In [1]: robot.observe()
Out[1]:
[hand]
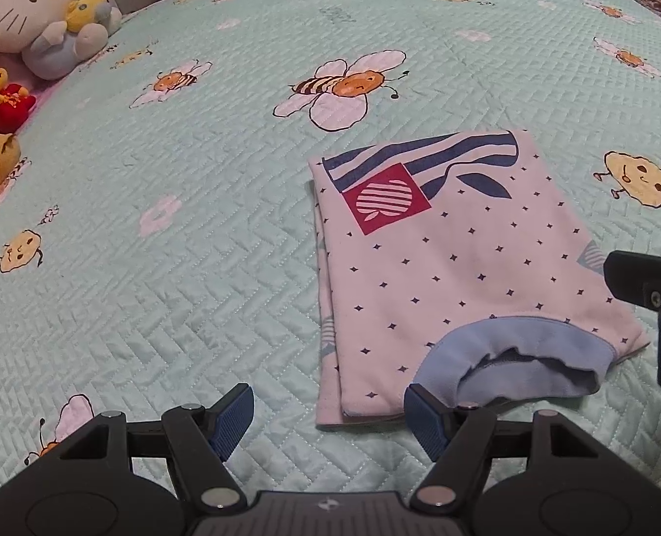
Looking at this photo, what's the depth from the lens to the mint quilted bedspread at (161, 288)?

Somewhere near 11.0 in.

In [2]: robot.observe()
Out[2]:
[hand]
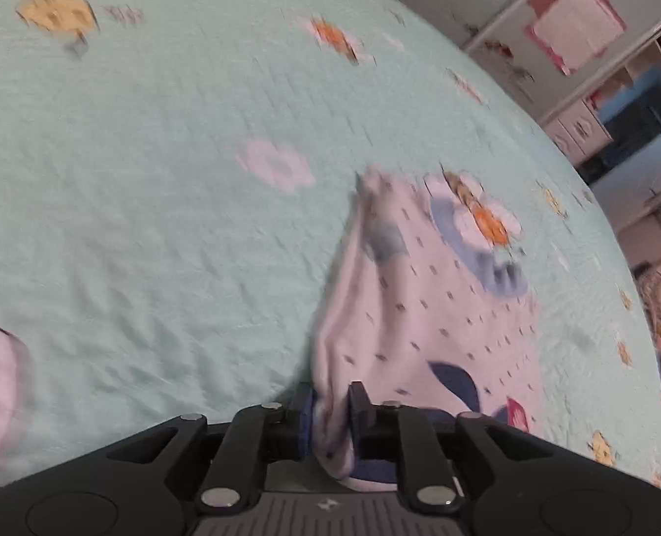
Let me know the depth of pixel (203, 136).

8.7 in, roughly.

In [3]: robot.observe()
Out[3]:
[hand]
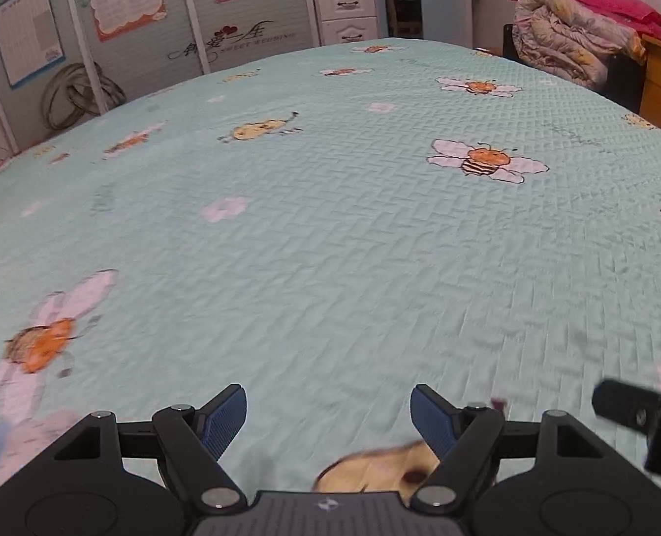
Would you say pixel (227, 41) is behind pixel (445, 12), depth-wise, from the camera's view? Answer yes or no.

No

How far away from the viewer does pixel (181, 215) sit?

The depth is 15.4 in.

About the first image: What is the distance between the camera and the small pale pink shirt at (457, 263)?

Roughly 8.8 in from the viewpoint.

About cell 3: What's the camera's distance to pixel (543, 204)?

It's about 12.9 in away.

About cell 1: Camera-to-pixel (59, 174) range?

Somewhere near 17.5 in.

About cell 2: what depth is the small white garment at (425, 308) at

The camera is 8.4 in from the small white garment at (425, 308).

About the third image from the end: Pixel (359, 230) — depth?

That's 9.9 in.

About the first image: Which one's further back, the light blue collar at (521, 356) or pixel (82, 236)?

Pixel (82, 236).

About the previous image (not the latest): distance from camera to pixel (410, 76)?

22.0 in from the camera.

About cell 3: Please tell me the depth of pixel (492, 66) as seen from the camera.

32.6 in.

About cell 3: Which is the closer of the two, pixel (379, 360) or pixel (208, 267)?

Should be pixel (379, 360).

